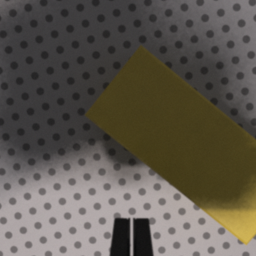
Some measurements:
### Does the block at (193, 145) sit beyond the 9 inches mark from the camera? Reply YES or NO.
NO

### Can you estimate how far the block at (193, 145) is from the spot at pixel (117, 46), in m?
~0.071 meters

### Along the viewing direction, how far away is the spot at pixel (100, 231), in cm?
~20.1 centimeters

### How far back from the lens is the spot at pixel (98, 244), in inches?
~8.0 inches

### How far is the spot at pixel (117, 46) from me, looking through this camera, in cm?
~19.2 centimeters

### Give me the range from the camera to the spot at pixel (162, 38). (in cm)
~19.1 centimeters

